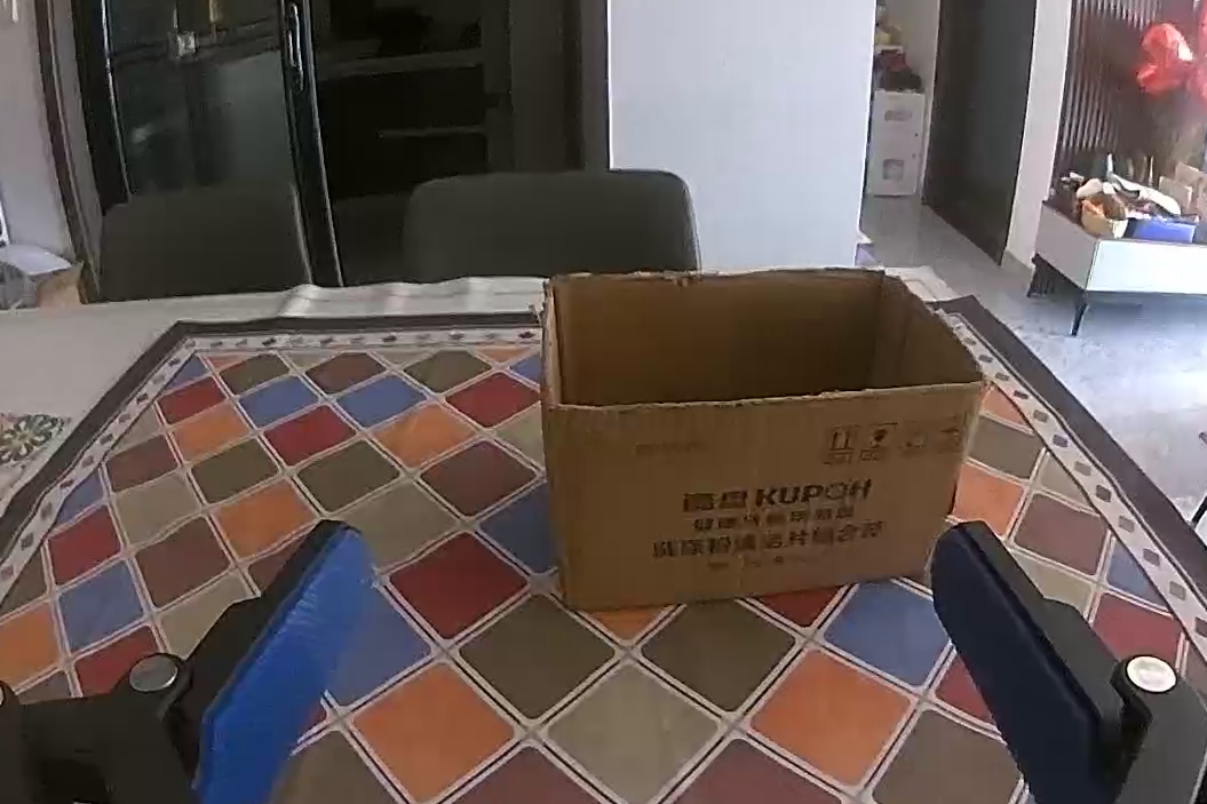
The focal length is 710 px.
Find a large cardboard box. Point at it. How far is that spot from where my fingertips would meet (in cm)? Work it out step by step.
Where the fingertips would meet: at (648, 512), depth ≈ 13.1 cm
Large cardboard box: at (738, 431), depth ≈ 33.0 cm
Forward = object depth - fingertip depth = 33.0 - 13.1 = 19.9 cm
Right of the fingertips ≈ 4.2 cm
Down from the fingertips ≈ 1.4 cm
Total distance = sqrt(forward^2 + right^2 + down^2) = sqrt(19.9^2 + 4.2^2 + 1.4^2) = 20.4 cm
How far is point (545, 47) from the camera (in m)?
1.557
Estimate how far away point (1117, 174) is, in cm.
220.3
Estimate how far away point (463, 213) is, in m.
0.840
